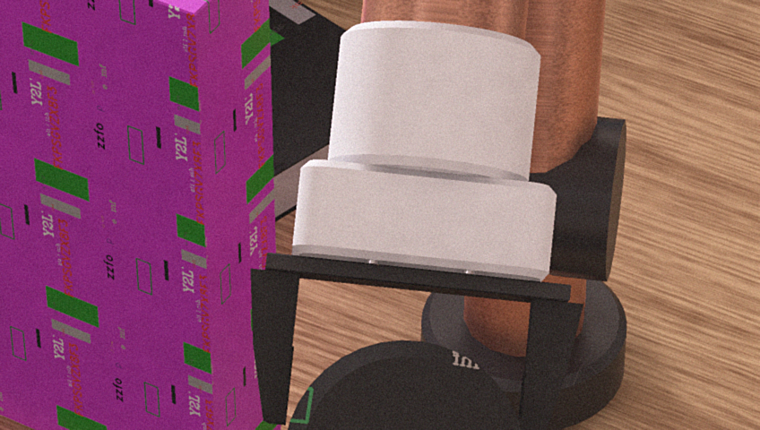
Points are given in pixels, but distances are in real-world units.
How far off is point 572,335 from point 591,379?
0.413 metres

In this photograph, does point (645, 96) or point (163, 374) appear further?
point (645, 96)

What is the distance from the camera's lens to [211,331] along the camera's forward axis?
4.774 ft

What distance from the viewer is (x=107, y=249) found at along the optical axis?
4.785 feet

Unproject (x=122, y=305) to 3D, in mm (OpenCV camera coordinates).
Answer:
(-118, 42, 1477)

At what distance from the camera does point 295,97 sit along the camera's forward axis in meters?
1.717

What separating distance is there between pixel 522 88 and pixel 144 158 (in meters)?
0.312

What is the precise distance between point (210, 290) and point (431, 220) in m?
0.331

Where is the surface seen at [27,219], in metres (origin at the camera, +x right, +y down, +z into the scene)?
(-0.161, 0.002, 1.477)

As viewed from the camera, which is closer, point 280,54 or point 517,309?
point 517,309

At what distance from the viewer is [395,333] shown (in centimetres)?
162.1

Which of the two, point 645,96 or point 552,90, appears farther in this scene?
point 645,96

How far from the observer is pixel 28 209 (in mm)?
1472

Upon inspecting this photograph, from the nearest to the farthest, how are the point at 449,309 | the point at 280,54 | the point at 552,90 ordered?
the point at 552,90
the point at 449,309
the point at 280,54

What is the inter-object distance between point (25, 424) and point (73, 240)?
0.139 meters

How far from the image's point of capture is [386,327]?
162.5 cm

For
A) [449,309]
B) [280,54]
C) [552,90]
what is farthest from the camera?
[280,54]

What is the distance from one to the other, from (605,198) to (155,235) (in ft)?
0.688

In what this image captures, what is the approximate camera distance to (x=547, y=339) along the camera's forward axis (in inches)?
44.97

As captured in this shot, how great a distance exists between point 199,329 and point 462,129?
36.3cm

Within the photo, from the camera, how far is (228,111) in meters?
1.397

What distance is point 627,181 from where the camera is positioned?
1713 millimetres

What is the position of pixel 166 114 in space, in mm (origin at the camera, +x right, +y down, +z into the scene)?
(-91, -43, 1385)
